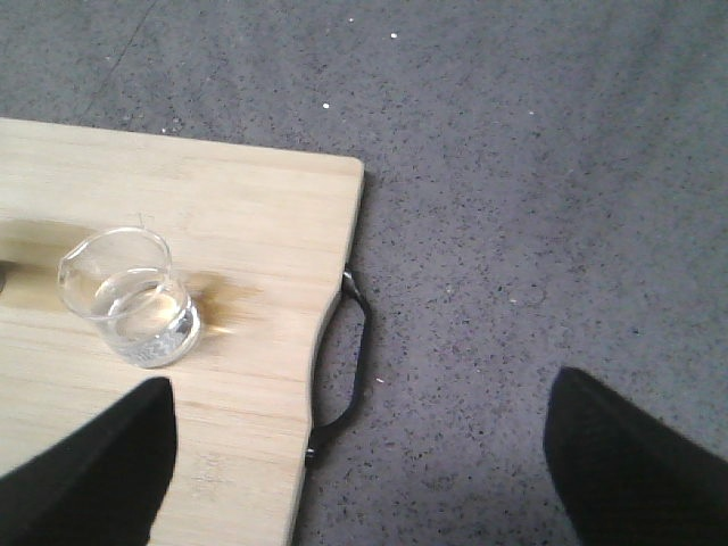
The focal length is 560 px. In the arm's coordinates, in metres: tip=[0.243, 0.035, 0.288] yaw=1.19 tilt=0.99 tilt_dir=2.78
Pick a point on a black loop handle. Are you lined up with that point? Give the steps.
Black loop handle: at (324, 432)
Spot straight below the gripper: below the image
Error right in the image ≈ -0.028 m
Error up in the image ≈ 0.052 m
Image right, in the arm's axes = (cos(yaw), sin(yaw)) = (cos(1.19), sin(1.19)) = (0.372, 0.928)
Image up, in the arm's axes = (-sin(yaw), cos(yaw)) = (-0.928, 0.372)
Move = error right × image right + error up × image up = -0.028 × (0.372, 0.928) + 0.052 × (-0.928, 0.372) = (-0.059, -0.007) m
Target = tip + move = (0.243, 0.035) + (-0.059, -0.007) = (0.184, 0.028) m
Length of the move = √((-0.059)² + (-0.007)²) = 0.059 m
Lined up (within 0.02 m)? 0.059 ≥ 0.02, so no
